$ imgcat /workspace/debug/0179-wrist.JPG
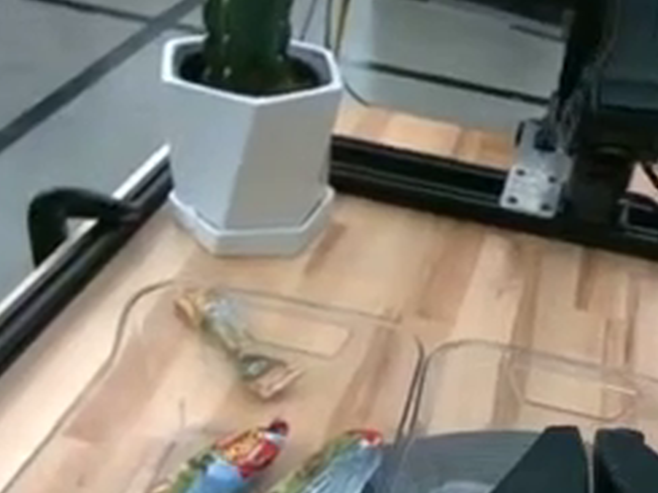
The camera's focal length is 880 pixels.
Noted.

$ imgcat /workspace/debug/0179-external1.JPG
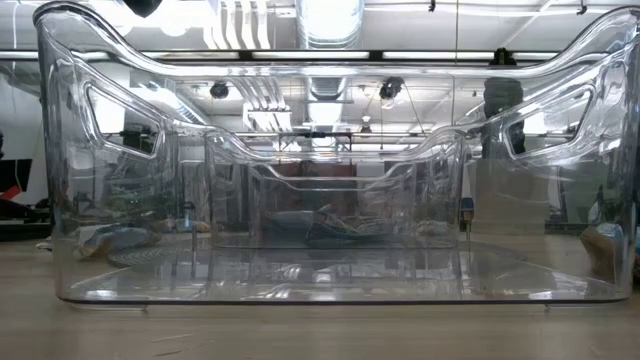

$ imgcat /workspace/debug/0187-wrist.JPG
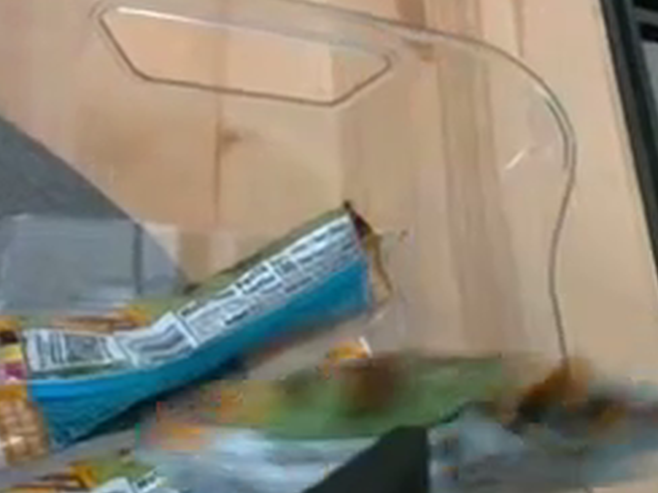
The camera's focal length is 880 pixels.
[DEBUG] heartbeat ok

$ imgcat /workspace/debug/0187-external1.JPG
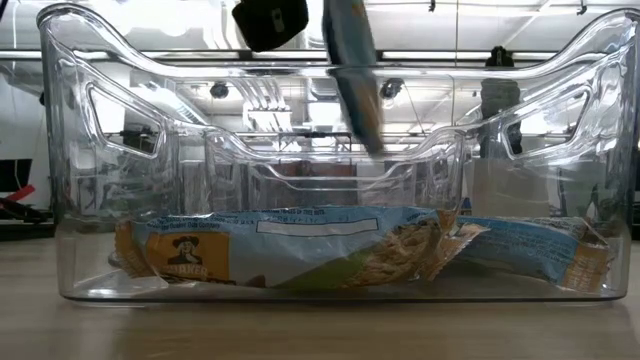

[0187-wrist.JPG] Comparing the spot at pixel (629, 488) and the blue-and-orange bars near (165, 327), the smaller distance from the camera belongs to the blue-and-orange bars near (165, 327).
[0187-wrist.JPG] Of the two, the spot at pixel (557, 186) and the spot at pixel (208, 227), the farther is the spot at pixel (557, 186).
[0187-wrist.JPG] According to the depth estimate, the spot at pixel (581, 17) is 43 cm from the camera.
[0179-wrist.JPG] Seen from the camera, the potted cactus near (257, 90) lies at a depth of 72 cm.
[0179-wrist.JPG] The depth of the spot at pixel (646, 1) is 65 cm.
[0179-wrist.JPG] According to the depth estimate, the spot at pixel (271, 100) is 68 cm from the camera.
